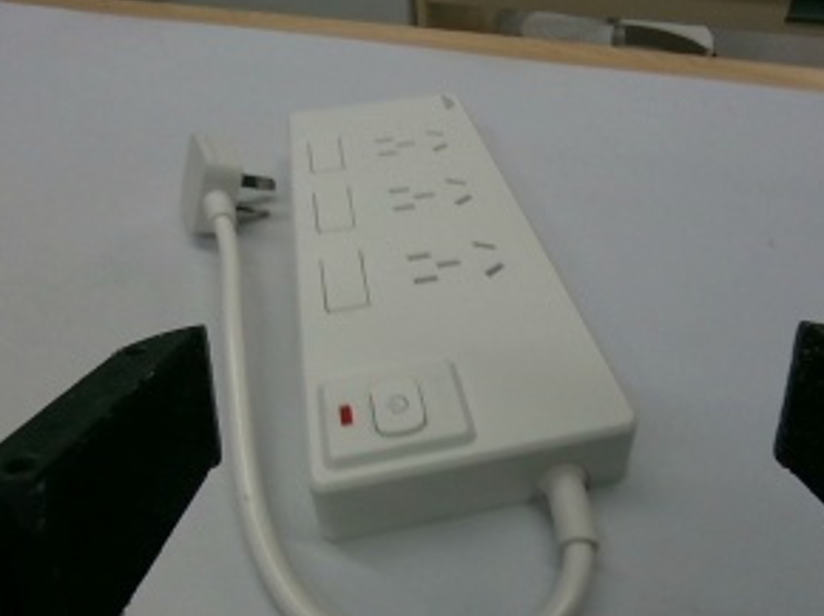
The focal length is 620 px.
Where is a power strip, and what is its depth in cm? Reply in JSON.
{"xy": [453, 308], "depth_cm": 19.4}
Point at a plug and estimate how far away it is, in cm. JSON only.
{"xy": [211, 183], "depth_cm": 24.9}
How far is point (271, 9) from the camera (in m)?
1.49
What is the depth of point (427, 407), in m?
0.16
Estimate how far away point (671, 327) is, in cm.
22.0
